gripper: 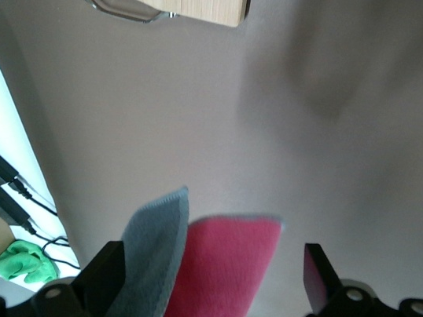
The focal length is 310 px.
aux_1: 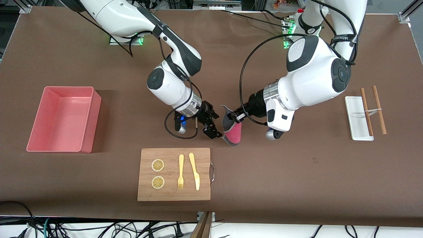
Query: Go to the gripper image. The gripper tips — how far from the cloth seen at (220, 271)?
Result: 1.8 cm
